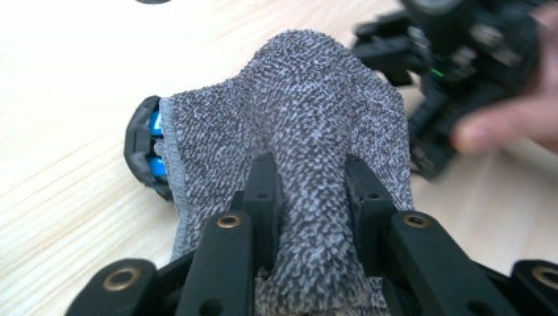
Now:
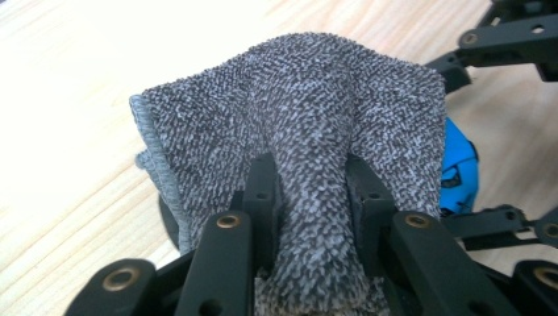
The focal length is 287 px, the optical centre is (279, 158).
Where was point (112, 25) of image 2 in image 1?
[78, 36]
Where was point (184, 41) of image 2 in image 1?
[145, 54]
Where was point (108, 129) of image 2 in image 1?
[70, 115]
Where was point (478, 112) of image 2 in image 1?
hidden
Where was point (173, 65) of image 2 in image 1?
[133, 70]
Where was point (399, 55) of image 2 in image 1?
hidden
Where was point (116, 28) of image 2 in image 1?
[82, 39]
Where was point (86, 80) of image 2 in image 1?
[49, 76]
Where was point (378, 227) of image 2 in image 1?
on the gripper
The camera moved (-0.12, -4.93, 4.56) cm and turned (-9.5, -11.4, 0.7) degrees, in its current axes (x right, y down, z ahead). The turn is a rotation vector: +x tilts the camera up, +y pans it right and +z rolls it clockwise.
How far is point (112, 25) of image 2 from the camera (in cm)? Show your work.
In image 1: (78, 36)
Lens distortion: small
Corrected for the turn = (78, 36) rotated by (9.5, 11.4, -0.7) degrees = (140, -5)
Disparity in y = -5 - 25 = -30 px
Pixels from centre = -5 - 158 = -163 px
Depth = (focal length · move down - pixels from centre · move ahead) / disparity = (287 · (-4.93) - (-163) · 4.56) / (-30) = (-1414.91 - (-743.28)) / (-30) = -671.63 / (-30) = 22.4 cm
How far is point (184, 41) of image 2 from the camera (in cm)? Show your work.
In image 1: (145, 54)
Lens distortion: small
Corrected for the turn = (145, 54) rotated by (9.5, 11.4, -0.7) degrees = (201, 7)
Disparity in y = 7 - 41 = -34 px
Pixels from centre = 7 - 158 = -151 px
Depth = (focal length · move down - pixels from centre · move ahead) / disparity = (287 · (-4.93) - (-151) · 4.56) / (-34) = (-1414.91 - (-688.56)) / (-34) = -726.35 / (-34) = 21.4 cm
